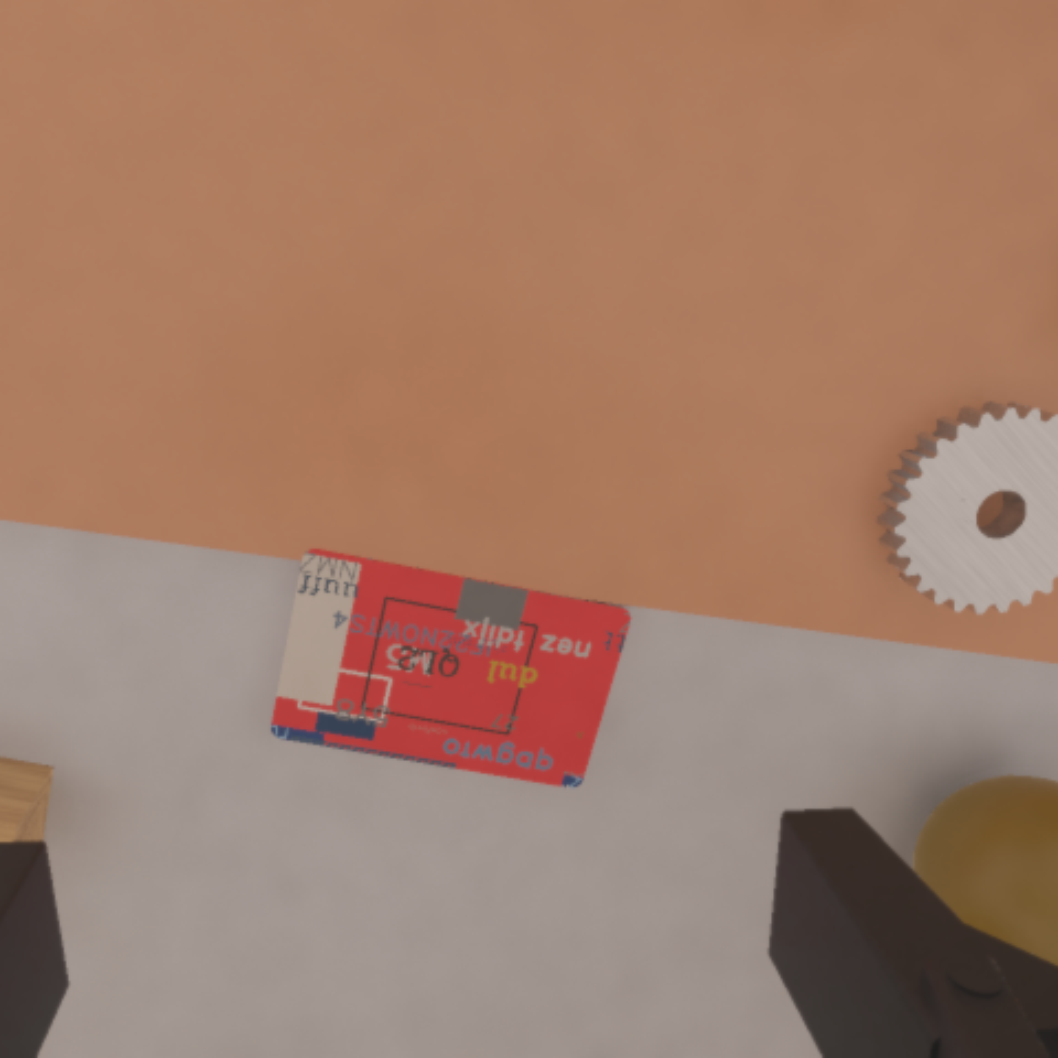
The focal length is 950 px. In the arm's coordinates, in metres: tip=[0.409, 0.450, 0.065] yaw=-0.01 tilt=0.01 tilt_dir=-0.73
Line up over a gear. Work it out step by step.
Gear: at (1028, 519)
Where the gripper would land: (404, 569)
Offset right in the picture ≈ 0.154 m
Offset up in the picture ≈ 0.010 m
Picture right, in the arm's axes = (cos(yaw), sin(yaw)) = (cos(-0.01), sin(-0.01)) = (1.000, -0.010)
Picture up, in the arm's axes = (-sin(yaw), cos(yaw)) = (0.010, 1.000)
Move = offset right × picture right + offset up × picture up = 0.154 × (1.000, -0.010) + 0.010 × (0.010, 1.000) = (0.154, 0.008) m
Target = tip + move = (0.409, 0.450) + (0.154, 0.008) = (0.563, 0.458) m
Distance to move = √(0.154² + 0.008²) = 0.154 m
Lined up already (within 0.02 m)? 0.154 ≥ 0.02, so no
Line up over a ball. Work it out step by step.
Ball: at (1032, 867)
Where the gripper would land: (404, 569)
Offset right in the picture ≈ 0.146 m
Offset up in the picture ≈ -0.066 m
Picture right, in the arm's axes = (cos(yaw), sin(yaw)) = (cos(-0.01), sin(-0.01)) = (1.000, -0.010)
Picture up, in the arm's axes = (-sin(yaw), cos(yaw)) = (0.010, 1.000)
Move = offset right × picture right + offset up × picture up = 0.146 × (1.000, -0.010) + (-0.066) × (0.010, 1.000) = (0.145, -0.067) m
Target = tip + move = (0.409, 0.450) + (0.145, -0.067) = (0.554, 0.383) m
Distance to move = √(0.145² + (-0.067)²) = 0.160 m
Lined up already (within 0.02 m)? 0.160 ≥ 0.02, so no
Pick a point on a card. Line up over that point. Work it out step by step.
Card: at (446, 668)
Where the gripper would land: (404, 569)
Offset right in the picture ≈ 0.010 m
Offset up in the picture ≈ -0.028 m
Picture right, in the arm's axes = (cos(yaw), sin(yaw)) = (cos(-0.01), sin(-0.01)) = (1.000, -0.010)
Picture up, in the arm's axes = (-sin(yaw), cos(yaw)) = (0.010, 1.000)
Move = offset right × picture right + offset up × picture up = 0.010 × (1.000, -0.010) + (-0.028) × (0.010, 1.000) = (0.010, -0.028) m
Target = tip + move = (0.409, 0.450) + (0.010, -0.028) = (0.419, 0.422) m
Distance to move = √(0.010² + (-0.028)²) = 0.030 m
Lined up already (within 0.02 m)? 0.030 ≥ 0.02, so no
